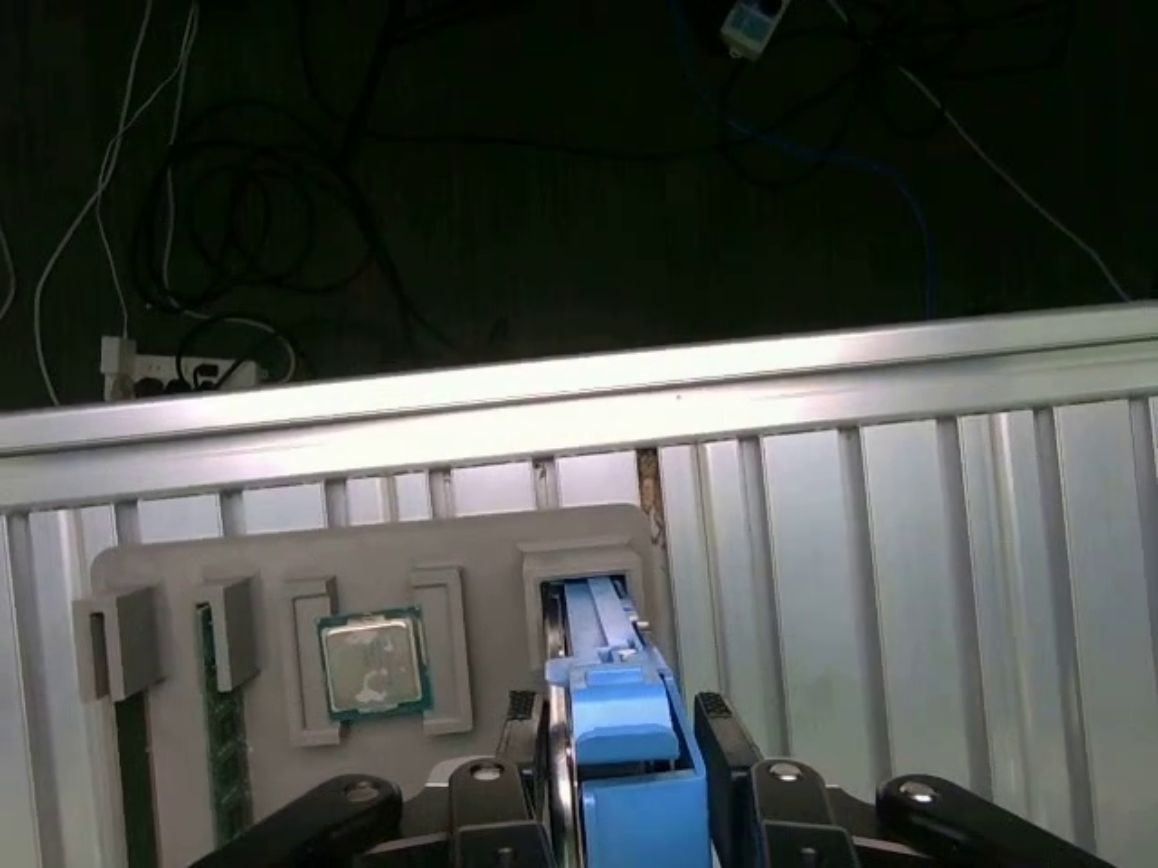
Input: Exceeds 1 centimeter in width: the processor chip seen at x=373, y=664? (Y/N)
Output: Y
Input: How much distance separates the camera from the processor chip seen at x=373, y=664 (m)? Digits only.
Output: 0.251
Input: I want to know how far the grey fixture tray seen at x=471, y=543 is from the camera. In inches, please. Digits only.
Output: 10.5
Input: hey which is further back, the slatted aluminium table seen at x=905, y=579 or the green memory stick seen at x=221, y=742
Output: slatted aluminium table
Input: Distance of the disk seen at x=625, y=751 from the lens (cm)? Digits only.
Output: 11.9
